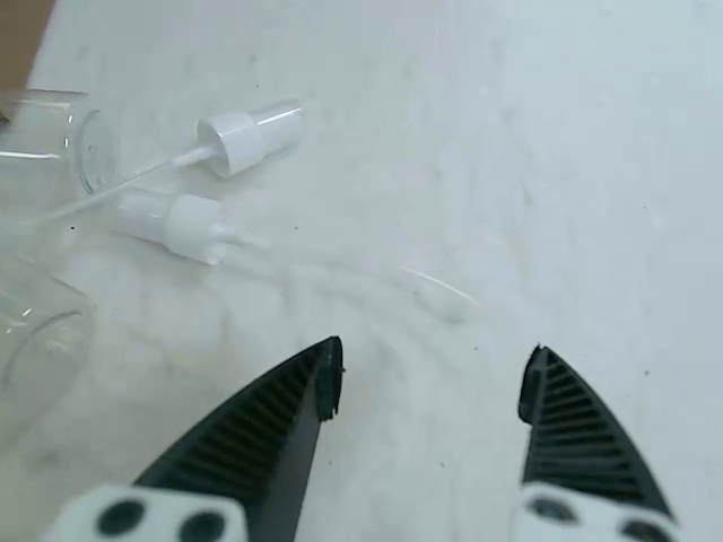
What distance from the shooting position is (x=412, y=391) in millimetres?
170

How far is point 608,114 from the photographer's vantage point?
9.49 inches

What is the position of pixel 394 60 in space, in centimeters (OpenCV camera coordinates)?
(1.1, -10.1, 24.5)

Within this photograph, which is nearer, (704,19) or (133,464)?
(133,464)

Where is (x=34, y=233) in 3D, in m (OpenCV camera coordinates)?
(-0.122, -0.014, 0.184)

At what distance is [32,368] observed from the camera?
16.2cm

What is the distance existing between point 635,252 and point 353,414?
13.1 cm

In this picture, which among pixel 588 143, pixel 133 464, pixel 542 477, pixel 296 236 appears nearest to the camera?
pixel 542 477

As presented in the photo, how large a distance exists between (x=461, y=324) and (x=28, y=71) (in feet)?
0.668

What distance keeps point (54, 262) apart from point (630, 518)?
187mm

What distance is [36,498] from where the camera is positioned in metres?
0.145

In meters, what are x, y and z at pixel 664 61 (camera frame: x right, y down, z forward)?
(0.151, -0.109, 0.264)

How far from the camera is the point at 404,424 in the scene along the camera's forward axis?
164 millimetres

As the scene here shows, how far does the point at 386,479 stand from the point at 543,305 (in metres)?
0.085

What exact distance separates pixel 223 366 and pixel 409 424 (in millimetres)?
64

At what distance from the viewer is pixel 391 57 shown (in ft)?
0.806

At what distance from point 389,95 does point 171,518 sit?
203mm

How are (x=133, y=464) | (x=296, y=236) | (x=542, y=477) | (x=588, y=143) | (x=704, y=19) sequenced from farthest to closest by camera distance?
(x=704, y=19) → (x=588, y=143) → (x=296, y=236) → (x=133, y=464) → (x=542, y=477)

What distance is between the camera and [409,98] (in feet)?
0.767

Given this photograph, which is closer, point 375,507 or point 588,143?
point 375,507

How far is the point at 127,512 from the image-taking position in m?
0.071

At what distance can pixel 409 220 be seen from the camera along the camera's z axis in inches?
7.95
